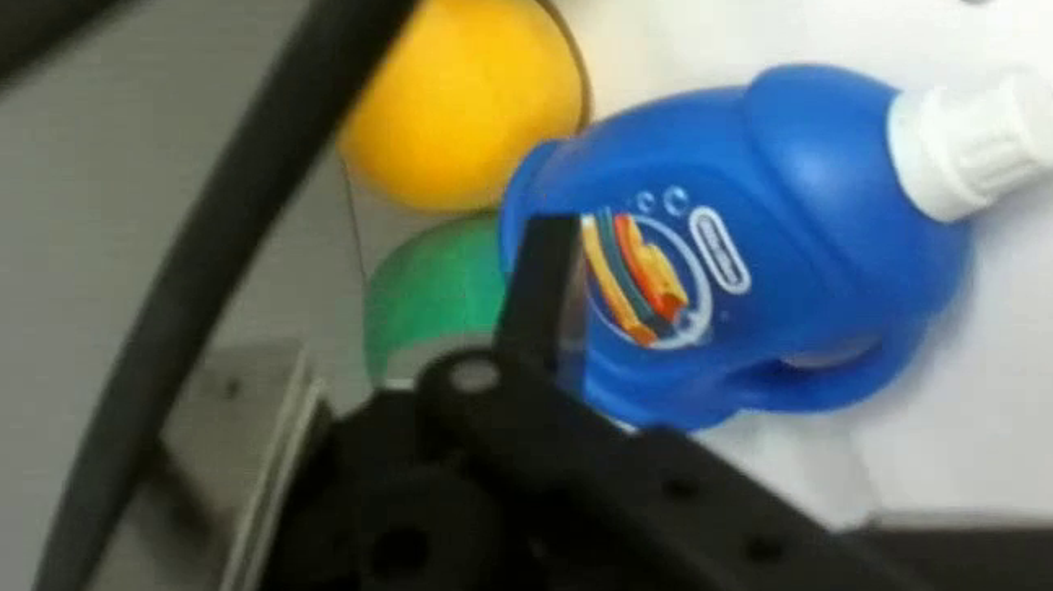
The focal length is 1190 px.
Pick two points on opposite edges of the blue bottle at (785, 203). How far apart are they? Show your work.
Physical size ≈ 6.9 cm
Opposite edges: (752, 83), (842, 406)
Apparent size = sqrt((842 - 752)^2 + (406 - 83)^2) = 335 px
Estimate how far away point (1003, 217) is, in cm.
23.5
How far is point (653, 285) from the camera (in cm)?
23.5
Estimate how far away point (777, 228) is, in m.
0.218
